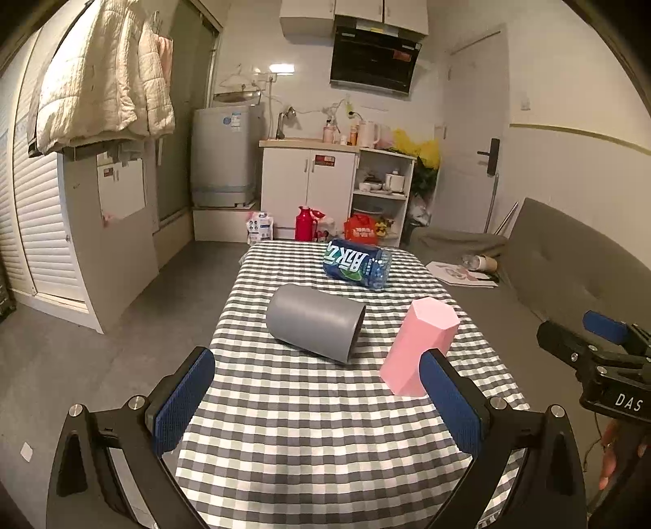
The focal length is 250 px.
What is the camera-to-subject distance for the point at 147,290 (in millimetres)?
1215

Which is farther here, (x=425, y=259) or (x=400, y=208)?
(x=400, y=208)

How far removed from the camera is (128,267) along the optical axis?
1.061 metres

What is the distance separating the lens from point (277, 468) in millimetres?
164

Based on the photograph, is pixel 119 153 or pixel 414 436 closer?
pixel 414 436

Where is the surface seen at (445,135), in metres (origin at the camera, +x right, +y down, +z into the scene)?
(1.177, -1.304, 1.787)

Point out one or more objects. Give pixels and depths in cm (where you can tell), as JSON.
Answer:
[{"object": "grey cylindrical cup", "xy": [315, 322], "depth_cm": 26.0}, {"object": "checked tablecloth", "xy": [309, 411], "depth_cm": 22.1}, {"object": "pink hexagonal cup", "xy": [419, 346], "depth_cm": 21.6}, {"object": "blue water bottle", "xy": [357, 263]}]

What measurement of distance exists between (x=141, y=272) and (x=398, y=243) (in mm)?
2033

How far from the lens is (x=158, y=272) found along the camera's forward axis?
1.385 m

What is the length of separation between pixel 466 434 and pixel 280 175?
1.971 m

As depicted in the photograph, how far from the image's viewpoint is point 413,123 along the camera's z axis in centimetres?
191.4

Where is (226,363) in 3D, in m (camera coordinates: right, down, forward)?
(-0.102, 0.097, 0.262)

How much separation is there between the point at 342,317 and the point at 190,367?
186 mm

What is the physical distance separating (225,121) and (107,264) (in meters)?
1.272

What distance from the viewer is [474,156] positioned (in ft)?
4.623

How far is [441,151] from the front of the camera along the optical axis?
6.207ft

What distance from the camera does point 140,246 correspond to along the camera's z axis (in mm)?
1165

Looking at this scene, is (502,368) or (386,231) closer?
(502,368)
